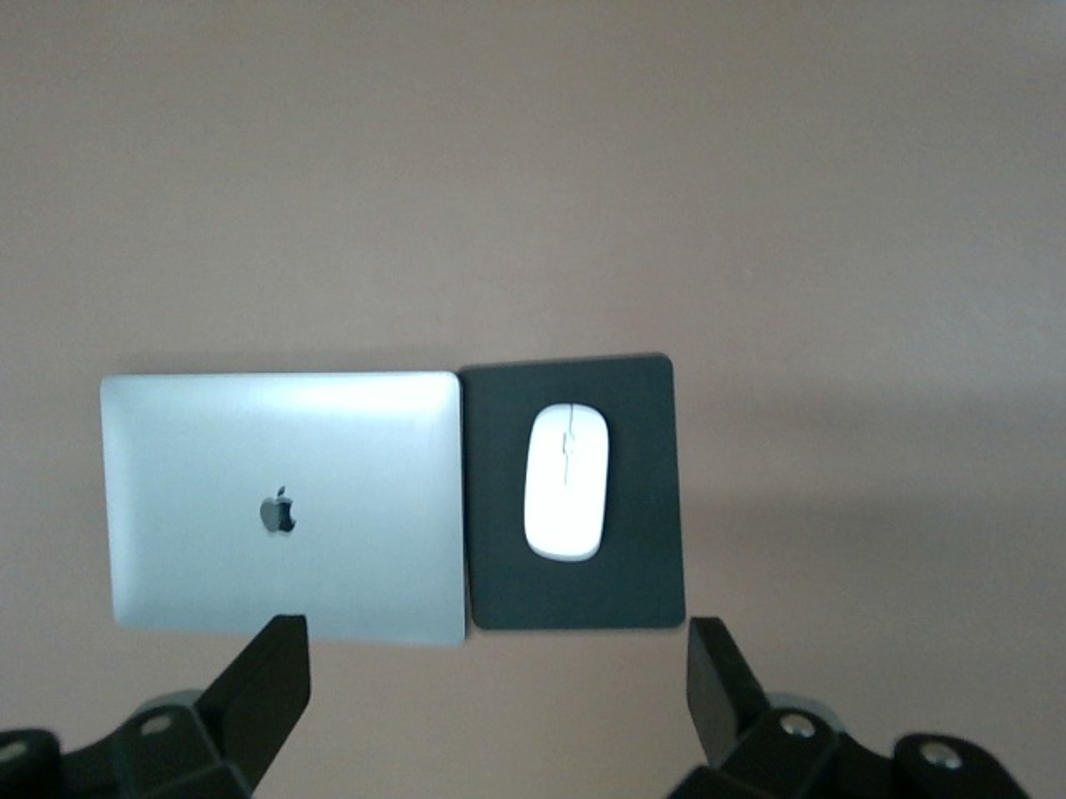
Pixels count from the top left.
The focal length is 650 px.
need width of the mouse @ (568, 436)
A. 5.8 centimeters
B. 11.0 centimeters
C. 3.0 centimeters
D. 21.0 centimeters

A

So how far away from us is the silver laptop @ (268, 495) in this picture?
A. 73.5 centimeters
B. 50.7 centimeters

B

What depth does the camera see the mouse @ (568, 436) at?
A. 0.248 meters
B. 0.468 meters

B

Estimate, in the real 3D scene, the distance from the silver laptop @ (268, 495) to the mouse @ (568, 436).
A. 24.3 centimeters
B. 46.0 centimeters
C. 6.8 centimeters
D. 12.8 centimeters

A

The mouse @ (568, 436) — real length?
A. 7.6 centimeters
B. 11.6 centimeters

B

